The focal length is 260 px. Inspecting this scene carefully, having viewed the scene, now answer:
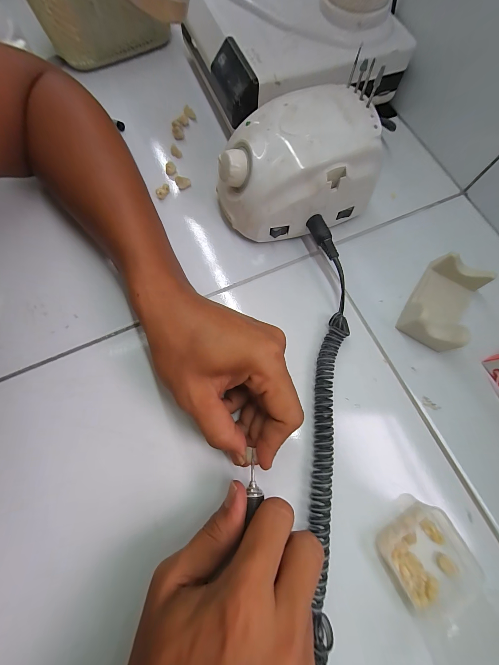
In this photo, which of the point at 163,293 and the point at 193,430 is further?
the point at 193,430

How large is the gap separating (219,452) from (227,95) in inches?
13.87

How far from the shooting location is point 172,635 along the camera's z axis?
0.13m

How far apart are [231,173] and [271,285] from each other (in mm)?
105

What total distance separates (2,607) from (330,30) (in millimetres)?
555

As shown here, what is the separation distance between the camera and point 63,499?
0.20m

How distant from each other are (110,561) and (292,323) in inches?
9.37

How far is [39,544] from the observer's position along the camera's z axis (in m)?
0.19

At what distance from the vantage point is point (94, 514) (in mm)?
200

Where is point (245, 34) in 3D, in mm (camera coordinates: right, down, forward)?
(-4, -353, 306)

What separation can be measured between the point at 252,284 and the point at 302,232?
0.240 feet

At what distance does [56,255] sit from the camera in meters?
0.27

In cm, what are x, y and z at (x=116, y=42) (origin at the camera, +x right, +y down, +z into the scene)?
(-17.0, -37.0, 33.0)

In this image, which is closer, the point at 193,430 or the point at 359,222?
the point at 193,430

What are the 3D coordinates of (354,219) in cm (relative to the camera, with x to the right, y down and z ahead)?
(11.4, -12.3, 28.1)

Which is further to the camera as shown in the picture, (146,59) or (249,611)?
(146,59)

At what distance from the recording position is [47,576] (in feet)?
0.61

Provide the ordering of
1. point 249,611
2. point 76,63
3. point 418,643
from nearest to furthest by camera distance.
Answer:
point 249,611 < point 418,643 < point 76,63

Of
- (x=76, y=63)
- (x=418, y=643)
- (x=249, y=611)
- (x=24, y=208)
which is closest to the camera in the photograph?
(x=249, y=611)

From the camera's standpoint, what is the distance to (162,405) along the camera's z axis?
0.22 m

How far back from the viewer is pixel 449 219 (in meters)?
0.30

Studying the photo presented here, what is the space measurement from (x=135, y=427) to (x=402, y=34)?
1.554ft

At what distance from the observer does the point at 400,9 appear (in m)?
0.30
